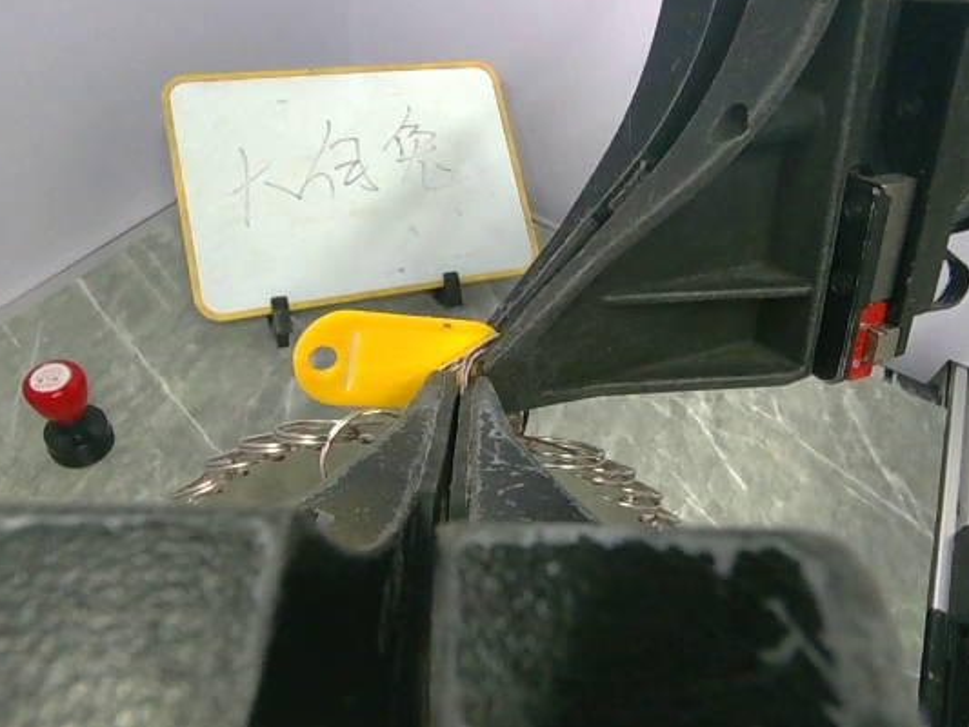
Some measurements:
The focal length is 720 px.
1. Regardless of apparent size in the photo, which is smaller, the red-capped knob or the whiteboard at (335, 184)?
red-capped knob
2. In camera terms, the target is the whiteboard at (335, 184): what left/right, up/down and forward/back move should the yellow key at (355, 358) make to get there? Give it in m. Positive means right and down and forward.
-0.107, -0.118, 0.465
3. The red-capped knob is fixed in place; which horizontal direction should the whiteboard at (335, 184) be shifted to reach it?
left
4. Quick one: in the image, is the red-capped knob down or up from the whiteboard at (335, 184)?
down
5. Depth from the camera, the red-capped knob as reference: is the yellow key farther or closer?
closer
